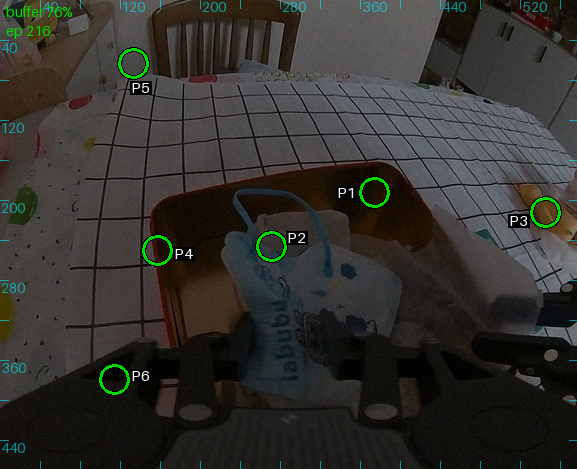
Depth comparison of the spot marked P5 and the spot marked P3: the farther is the spot marked P5.
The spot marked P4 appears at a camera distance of 164 millimeters.
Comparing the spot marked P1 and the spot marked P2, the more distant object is the spot marked P1.
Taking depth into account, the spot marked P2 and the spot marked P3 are 355 millimeters apart.
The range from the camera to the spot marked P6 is 72 millimeters.
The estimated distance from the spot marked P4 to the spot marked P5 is 1032 millimeters.
